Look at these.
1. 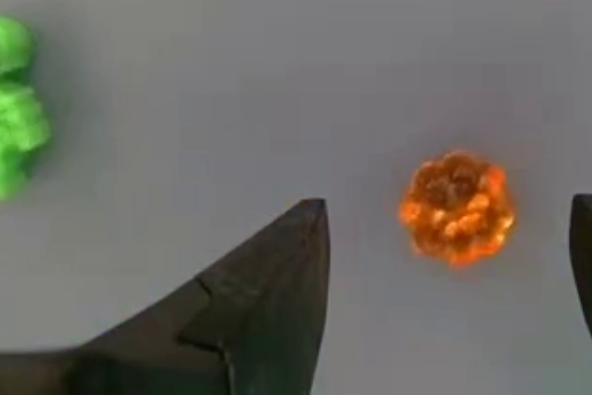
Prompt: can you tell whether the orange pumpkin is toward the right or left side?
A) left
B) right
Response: B) right

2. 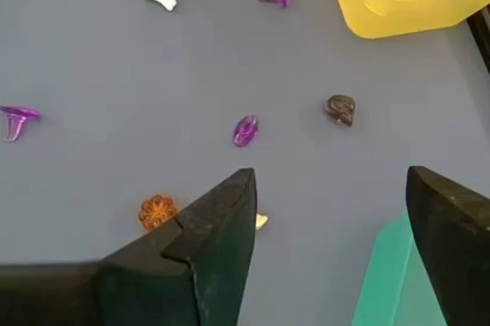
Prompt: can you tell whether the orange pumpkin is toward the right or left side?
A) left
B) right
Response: A) left

